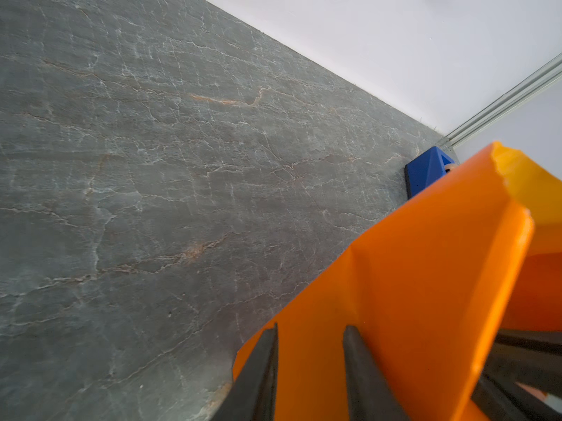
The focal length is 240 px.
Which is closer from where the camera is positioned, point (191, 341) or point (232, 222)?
point (191, 341)

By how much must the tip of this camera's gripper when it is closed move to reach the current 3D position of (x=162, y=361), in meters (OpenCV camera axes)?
(-0.088, 0.045, 0.076)

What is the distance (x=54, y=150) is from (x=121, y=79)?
0.302 feet

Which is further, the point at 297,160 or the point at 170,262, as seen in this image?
the point at 297,160

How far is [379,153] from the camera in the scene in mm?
422

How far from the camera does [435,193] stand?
0.263 feet

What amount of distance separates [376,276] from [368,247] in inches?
0.54

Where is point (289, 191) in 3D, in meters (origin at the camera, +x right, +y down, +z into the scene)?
(0.011, -0.022, 0.284)

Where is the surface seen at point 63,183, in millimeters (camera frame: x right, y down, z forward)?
(-155, -18, 188)

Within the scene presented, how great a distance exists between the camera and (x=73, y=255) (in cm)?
17.4

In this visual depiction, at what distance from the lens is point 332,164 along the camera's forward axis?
1.130 feet

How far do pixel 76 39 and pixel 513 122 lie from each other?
885 mm

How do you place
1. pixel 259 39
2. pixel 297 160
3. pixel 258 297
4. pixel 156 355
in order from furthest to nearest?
1. pixel 259 39
2. pixel 297 160
3. pixel 258 297
4. pixel 156 355

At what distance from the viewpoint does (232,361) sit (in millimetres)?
187

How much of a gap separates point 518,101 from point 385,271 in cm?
82.3

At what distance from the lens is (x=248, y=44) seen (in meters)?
0.369

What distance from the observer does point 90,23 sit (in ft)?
0.834

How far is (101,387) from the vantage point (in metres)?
0.154

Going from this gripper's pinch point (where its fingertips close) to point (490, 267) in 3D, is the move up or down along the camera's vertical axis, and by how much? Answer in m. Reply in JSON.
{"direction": "up", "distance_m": 0.037}

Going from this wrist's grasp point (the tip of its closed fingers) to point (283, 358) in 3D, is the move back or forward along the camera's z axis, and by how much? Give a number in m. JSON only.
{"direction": "forward", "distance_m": 0.022}

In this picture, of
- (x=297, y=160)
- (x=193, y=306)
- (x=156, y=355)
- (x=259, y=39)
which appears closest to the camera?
(x=156, y=355)

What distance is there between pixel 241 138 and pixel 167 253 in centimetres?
14.7

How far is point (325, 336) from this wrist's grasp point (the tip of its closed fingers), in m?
0.010

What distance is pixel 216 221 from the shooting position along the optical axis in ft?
0.747

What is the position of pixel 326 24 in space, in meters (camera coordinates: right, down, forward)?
(0.082, -0.310, 0.411)

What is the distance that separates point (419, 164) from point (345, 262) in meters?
0.395

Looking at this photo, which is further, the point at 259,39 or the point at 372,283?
the point at 259,39
